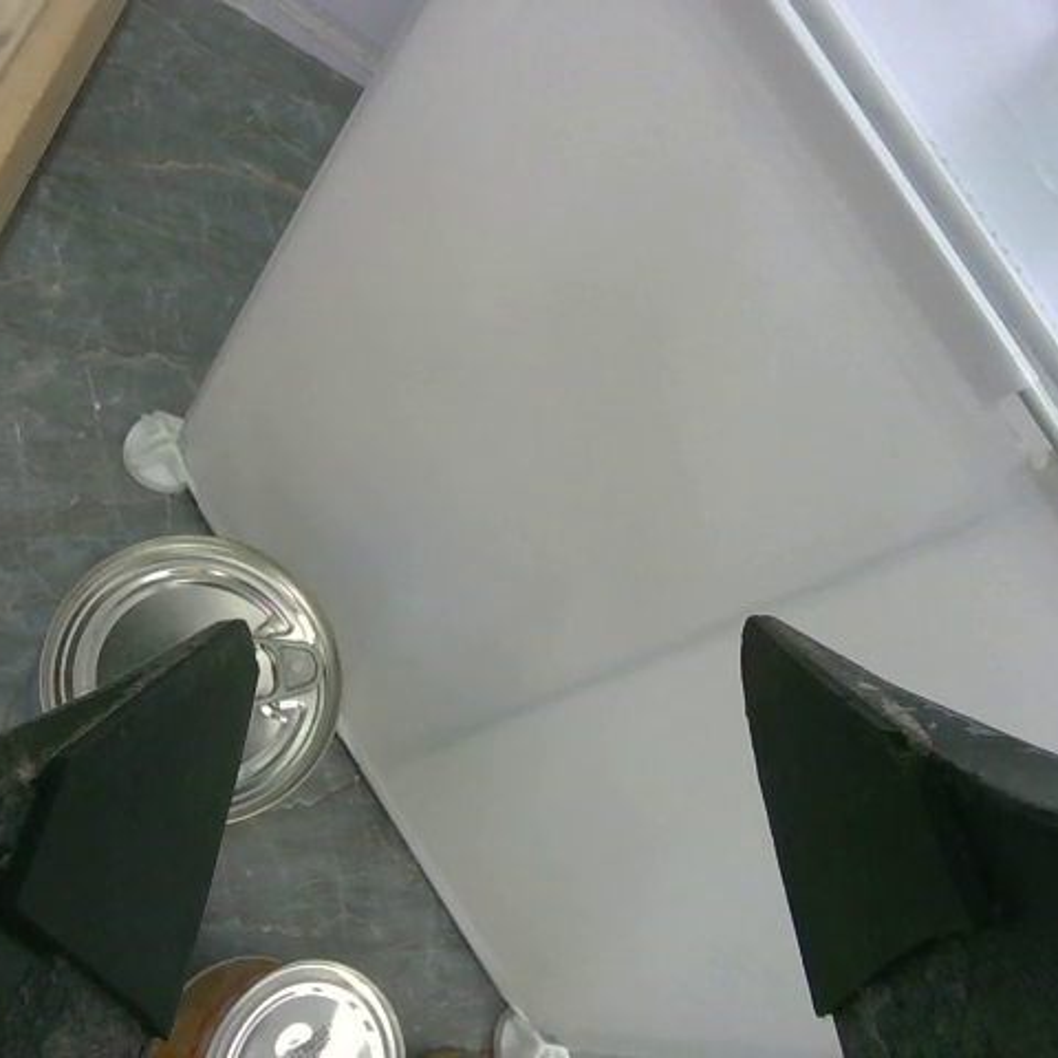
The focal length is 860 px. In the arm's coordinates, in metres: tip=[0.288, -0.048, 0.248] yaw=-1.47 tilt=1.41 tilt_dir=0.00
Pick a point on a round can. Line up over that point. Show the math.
Round can: pixel (314, 1008)
Going straight down, the gripper lands at: (154, 834)
Offset right in the image: about 0.040 m
Offset up in the image: about -0.058 m
Image right, in the arm's axes = (cos(yaw), sin(yaw)) = (cos(-1.47), sin(-1.47)) = (0.101, -0.995)
Image up, in the arm's axes = (-sin(yaw), cos(yaw)) = (0.995, 0.101)
Move = offset right * image right + offset up * image up = 0.040 * (0.101, -0.995) + (-0.058) * (0.995, 0.101) = (-0.054, -0.046) m
New position = tip + move = (0.288, -0.048) + (-0.054, -0.046) = (0.234, -0.094) m
Length of the move = sqrt((-0.054)^2 + (-0.046)^2) = 0.071 m
Lined up before the move (within 0.02 m)? 0.071 >= 0.02, so no
